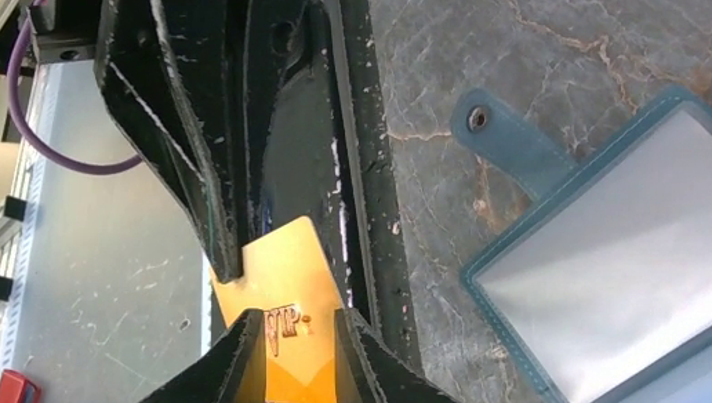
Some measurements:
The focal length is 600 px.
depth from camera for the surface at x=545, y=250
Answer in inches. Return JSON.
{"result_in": 8.6}
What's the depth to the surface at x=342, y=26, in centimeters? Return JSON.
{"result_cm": 39.3}
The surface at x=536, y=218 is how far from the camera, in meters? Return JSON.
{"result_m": 0.229}
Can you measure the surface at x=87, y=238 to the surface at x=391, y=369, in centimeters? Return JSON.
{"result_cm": 52.5}
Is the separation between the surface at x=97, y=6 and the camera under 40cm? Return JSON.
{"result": true}
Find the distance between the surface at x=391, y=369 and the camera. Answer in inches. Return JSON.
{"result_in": 3.9}
